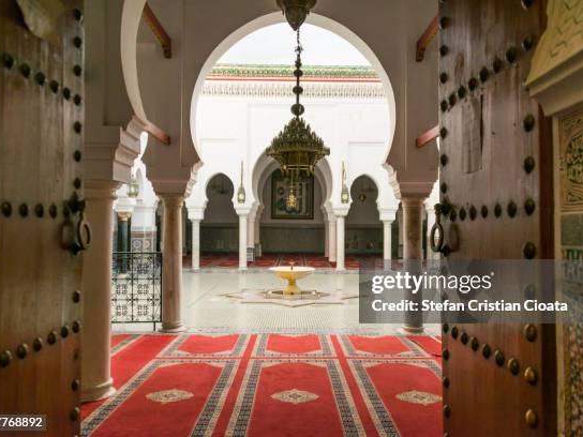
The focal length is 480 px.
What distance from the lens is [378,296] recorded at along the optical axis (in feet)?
31.3

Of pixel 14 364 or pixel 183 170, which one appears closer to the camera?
pixel 14 364

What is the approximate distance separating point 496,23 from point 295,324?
18.4ft

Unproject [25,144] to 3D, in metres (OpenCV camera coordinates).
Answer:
(-0.79, -0.22, 1.43)

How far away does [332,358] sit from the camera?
462 cm

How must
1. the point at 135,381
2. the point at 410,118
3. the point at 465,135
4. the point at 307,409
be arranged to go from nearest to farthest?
the point at 465,135 → the point at 307,409 → the point at 135,381 → the point at 410,118

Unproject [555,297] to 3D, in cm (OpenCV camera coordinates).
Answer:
(63, 19, 112)

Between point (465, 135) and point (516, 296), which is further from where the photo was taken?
point (465, 135)

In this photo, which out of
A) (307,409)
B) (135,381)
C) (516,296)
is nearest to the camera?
(516,296)

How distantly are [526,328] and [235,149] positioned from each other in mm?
13633

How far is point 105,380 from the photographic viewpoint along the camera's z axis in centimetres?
351

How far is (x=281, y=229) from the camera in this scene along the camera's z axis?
21.7 metres

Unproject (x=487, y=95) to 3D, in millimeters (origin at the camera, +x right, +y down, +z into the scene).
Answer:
(597, -375, 1449)

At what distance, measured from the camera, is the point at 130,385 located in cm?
377

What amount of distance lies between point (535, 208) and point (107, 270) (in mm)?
3086

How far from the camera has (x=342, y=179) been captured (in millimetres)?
14147

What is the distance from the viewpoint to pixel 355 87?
1447 cm

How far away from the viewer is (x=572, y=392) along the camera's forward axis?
1066 mm

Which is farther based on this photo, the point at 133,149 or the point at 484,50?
the point at 133,149

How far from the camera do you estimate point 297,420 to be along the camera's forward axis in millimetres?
3017

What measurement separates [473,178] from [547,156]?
40cm

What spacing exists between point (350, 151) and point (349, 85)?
2011 mm

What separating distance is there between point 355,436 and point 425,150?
3.46 m
